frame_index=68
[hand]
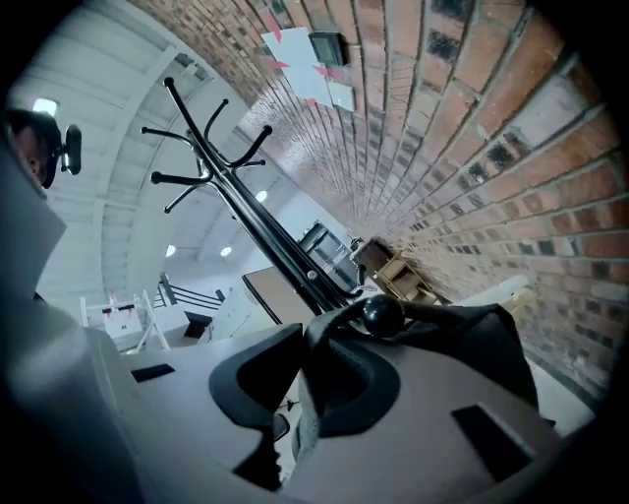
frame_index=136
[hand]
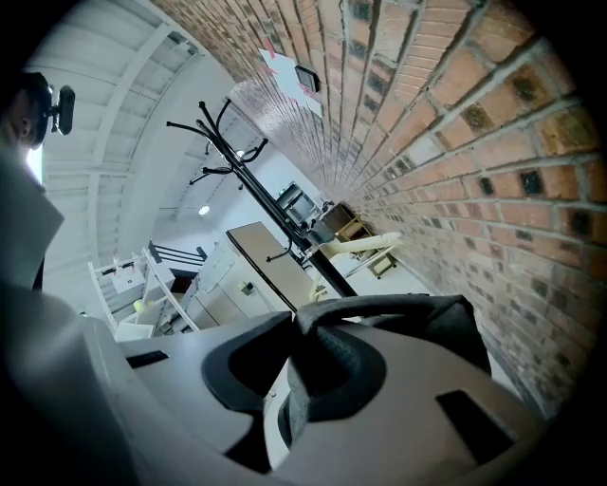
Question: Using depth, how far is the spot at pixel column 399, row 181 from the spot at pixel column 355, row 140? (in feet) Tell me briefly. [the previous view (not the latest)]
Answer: Straight line: 0.8 ft.

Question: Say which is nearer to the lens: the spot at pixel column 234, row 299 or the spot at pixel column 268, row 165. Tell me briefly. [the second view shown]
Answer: The spot at pixel column 234, row 299 is nearer.

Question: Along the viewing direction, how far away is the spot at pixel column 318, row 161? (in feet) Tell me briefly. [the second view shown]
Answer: Approximately 4.4 ft.

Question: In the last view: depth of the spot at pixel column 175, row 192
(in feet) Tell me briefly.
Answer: 13.3 ft, roughly.

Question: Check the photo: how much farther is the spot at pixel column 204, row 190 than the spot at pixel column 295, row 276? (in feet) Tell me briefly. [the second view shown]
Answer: Something like 9.2 ft.

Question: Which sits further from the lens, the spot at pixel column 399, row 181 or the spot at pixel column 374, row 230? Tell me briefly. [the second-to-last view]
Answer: Farther: the spot at pixel column 374, row 230

